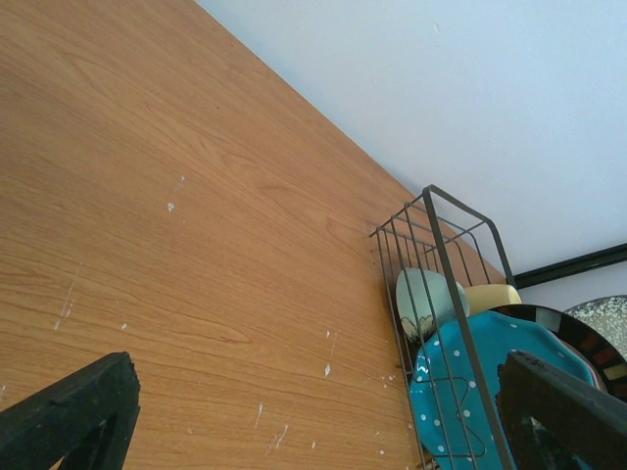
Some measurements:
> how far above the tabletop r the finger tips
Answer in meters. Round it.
0.20 metres.
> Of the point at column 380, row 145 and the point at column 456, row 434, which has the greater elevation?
The point at column 456, row 434.
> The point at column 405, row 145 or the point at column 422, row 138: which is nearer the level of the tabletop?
The point at column 405, row 145.
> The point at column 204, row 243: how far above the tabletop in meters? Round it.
0.00 metres.
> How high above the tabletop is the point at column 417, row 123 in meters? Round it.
0.10 metres.
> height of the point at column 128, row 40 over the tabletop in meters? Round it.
0.00 metres.
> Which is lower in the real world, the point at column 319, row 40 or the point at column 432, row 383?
The point at column 432, row 383.
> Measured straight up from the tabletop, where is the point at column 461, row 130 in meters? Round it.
0.14 metres.
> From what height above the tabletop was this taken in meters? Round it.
0.27 metres.
